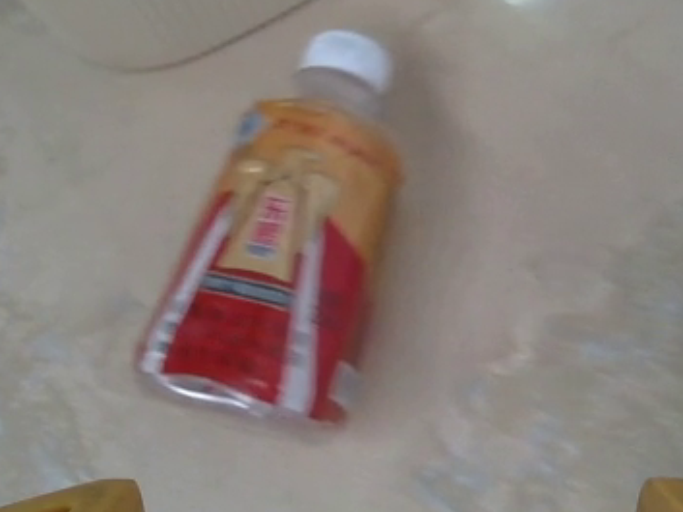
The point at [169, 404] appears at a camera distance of 268 mm.
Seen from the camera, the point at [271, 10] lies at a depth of 308 mm.
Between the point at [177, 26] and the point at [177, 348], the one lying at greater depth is the point at [177, 26].
